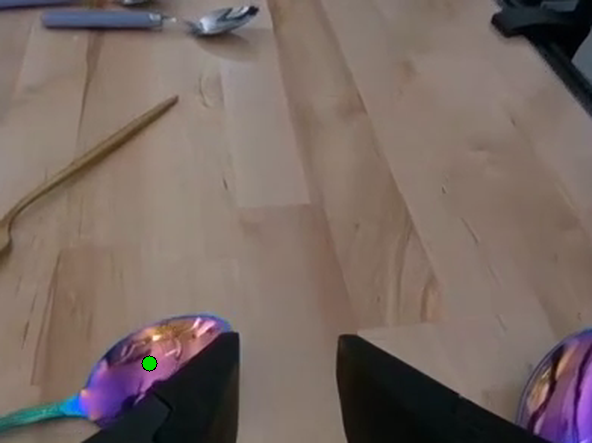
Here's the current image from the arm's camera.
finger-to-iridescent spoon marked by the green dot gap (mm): 89
